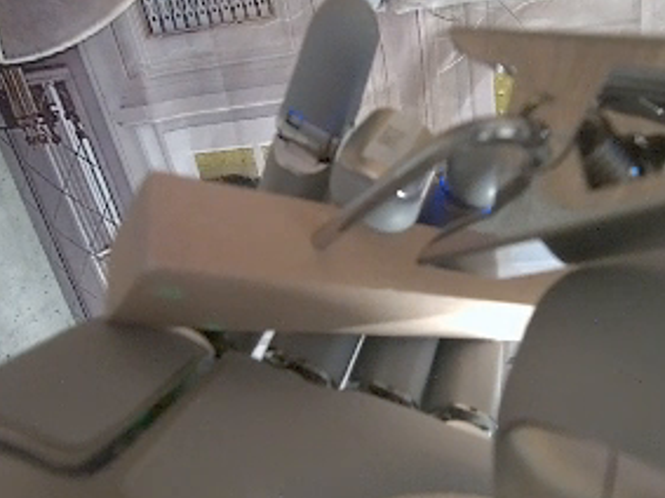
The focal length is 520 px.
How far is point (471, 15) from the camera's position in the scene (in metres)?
0.544

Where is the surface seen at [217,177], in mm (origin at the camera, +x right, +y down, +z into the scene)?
(-131, -78, 655)

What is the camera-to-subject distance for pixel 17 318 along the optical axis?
2.563ft

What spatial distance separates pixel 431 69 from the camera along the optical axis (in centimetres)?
57.2

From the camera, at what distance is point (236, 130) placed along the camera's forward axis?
2.068ft

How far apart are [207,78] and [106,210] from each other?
19.3 cm

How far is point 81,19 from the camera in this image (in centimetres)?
58.7

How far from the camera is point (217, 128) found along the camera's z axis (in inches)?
24.95

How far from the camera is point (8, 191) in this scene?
788 millimetres

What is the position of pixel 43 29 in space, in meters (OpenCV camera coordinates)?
(-0.287, -0.205, 0.590)

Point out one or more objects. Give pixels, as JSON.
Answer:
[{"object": "stick", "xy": [327, 276]}]

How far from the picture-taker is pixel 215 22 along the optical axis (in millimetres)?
591
